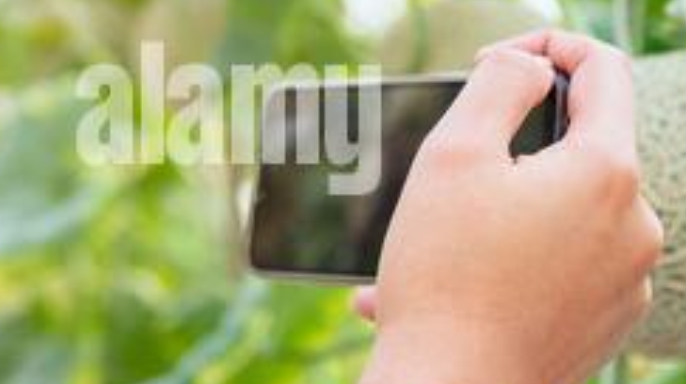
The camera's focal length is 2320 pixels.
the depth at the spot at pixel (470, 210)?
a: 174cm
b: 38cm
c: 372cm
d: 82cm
d
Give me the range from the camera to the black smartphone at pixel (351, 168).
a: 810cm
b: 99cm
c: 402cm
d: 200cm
b
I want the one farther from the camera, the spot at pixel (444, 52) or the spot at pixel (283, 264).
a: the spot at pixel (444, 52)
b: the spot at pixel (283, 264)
a
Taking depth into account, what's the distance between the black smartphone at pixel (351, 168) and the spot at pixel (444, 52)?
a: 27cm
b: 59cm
a
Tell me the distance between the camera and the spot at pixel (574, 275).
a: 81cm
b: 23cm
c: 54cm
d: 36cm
a
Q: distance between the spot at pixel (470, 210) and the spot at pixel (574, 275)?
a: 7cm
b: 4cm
b
